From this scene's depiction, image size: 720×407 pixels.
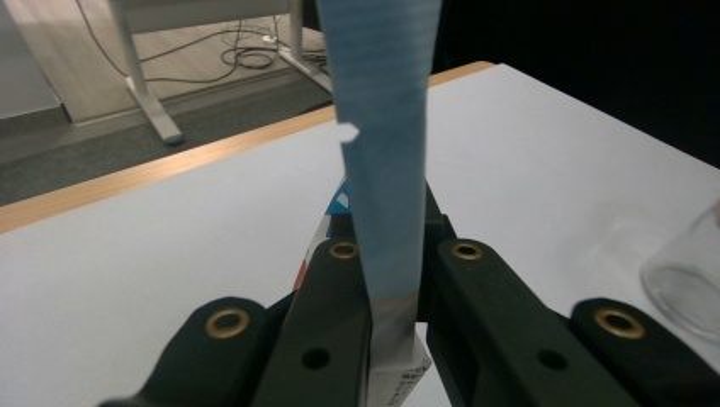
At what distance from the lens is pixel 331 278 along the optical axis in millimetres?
72

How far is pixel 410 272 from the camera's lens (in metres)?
0.07

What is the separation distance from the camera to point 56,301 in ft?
0.74

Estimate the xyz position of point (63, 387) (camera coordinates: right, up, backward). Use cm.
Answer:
(-15.7, -9.7, -19.4)

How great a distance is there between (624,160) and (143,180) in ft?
1.70

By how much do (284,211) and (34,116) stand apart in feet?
4.83

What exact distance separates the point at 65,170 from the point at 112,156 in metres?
0.14

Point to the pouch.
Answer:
(386, 160)

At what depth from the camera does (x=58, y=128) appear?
134.0 cm

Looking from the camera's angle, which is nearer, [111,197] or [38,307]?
[38,307]

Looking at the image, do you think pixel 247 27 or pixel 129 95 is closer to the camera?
pixel 129 95

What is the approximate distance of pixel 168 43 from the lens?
196.0 centimetres

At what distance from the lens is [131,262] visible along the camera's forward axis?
253 mm

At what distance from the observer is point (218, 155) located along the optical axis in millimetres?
372

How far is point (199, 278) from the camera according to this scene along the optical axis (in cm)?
25.1

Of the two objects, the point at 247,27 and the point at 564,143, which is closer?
the point at 564,143

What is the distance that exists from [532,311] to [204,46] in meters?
2.28

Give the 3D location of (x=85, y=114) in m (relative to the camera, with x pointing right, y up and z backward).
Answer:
(-1.066, 0.350, -1.422)
